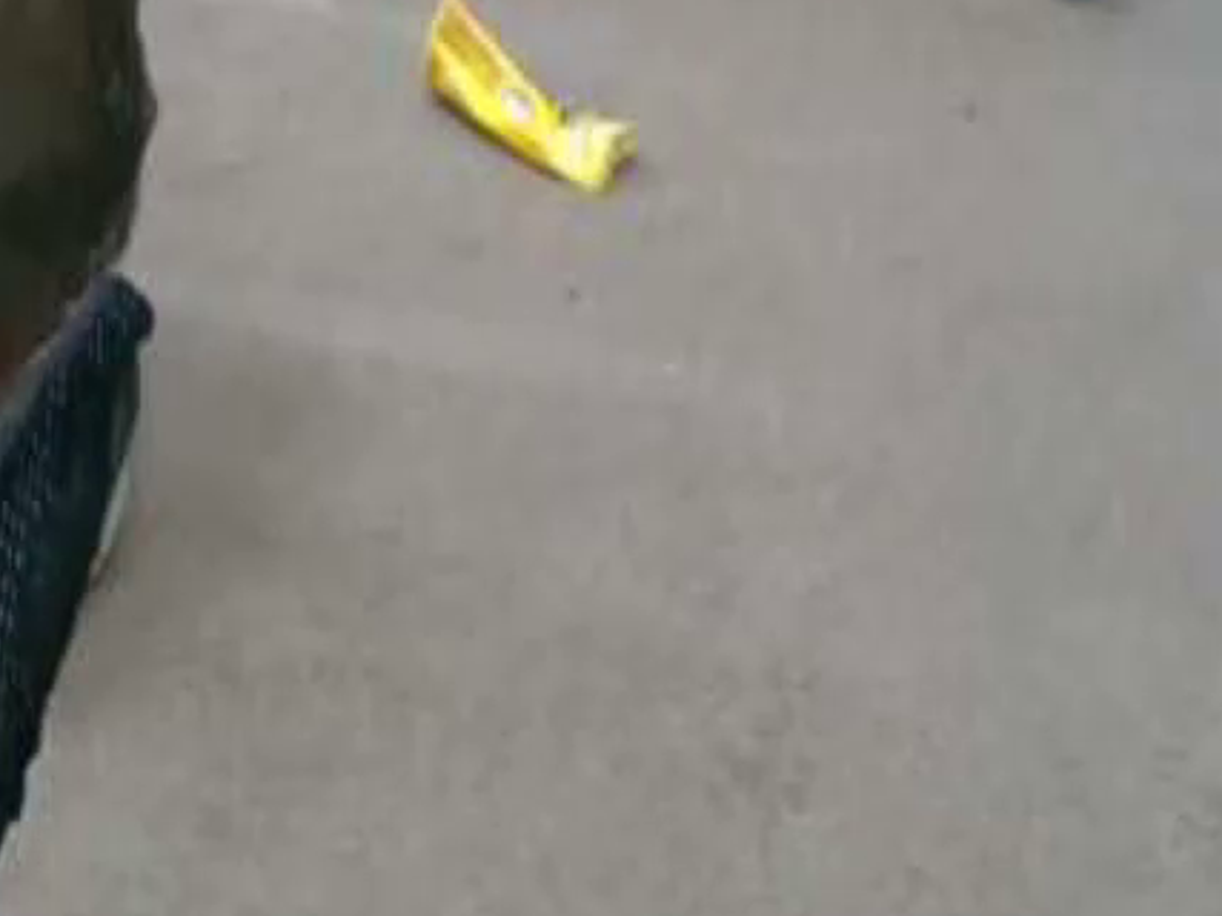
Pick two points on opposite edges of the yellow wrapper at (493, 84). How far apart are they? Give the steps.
Physical size ≈ 18.1 cm
Opposite edges: (426, 34), (617, 176)
Size in the image = √((617 - 426)² + (176 - 34)²) = 238 px
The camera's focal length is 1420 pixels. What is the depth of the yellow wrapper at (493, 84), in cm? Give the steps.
Depth = focal length · physical size / size in the image = 1420 · 18.1 / 238 = 108.0 cm
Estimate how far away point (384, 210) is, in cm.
96.5
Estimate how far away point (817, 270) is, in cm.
95.2
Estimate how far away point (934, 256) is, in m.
0.980
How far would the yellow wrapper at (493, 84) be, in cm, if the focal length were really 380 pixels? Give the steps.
Depth = focal length · physical size / size in the image = 380 · 18.1 / 238 = 28.9 cm
